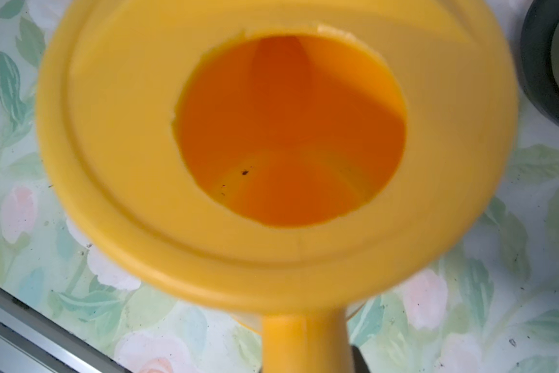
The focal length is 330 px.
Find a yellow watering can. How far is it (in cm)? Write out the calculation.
Location: (234, 20)
Edge pixels: (49, 46), (445, 250)
Size in the image = √((445 - 49)² + (250 - 46)²) = 445 px
True size ≈ 7.8 cm
Distance from the camera = focal length × true size / size in the image = 330 × 7.8 / 445 = 5.8 cm
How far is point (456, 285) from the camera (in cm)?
23.9
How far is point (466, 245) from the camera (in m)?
0.241
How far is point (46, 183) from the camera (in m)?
0.271
